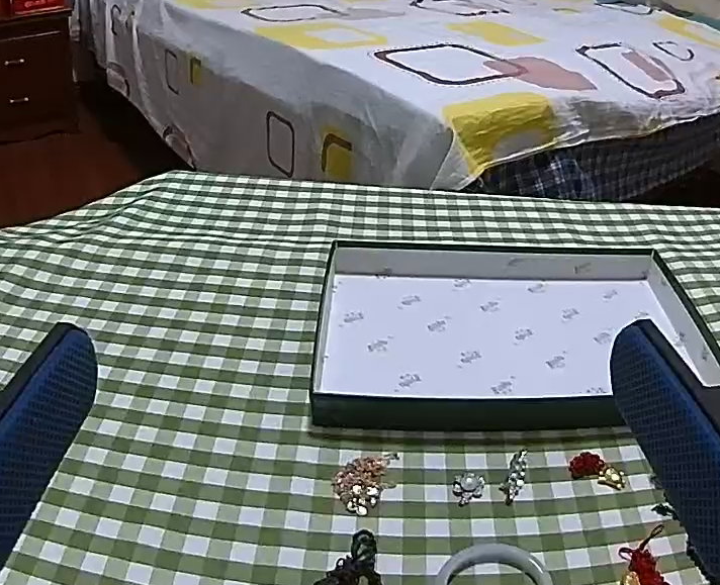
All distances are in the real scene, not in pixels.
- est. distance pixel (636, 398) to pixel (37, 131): 2405 millimeters
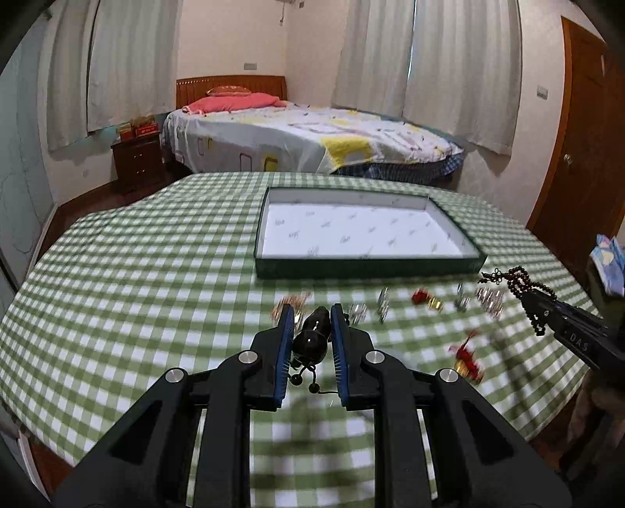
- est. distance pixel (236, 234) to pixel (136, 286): 168 millimeters
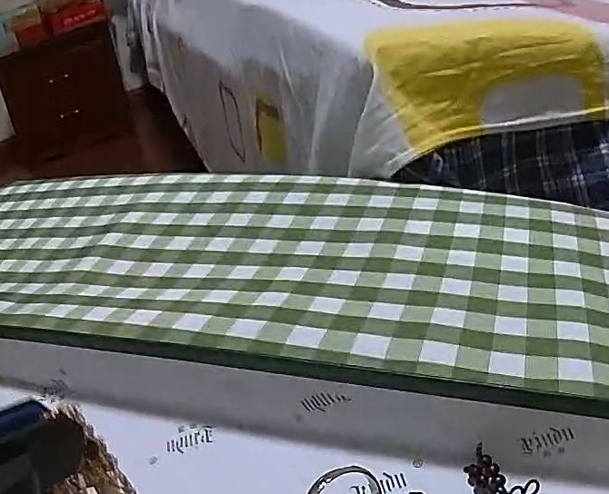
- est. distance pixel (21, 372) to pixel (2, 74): 1956 millimeters
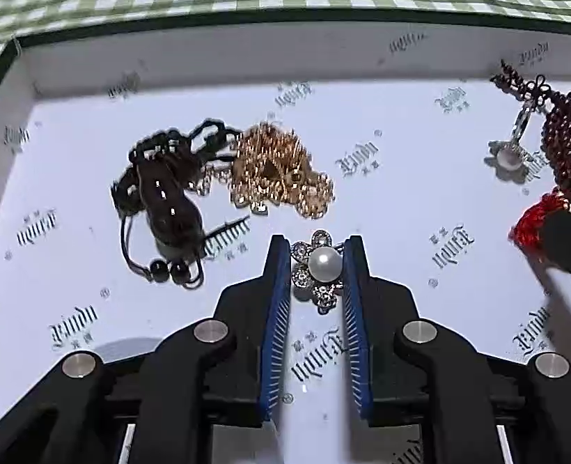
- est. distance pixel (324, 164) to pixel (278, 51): 54 millimeters
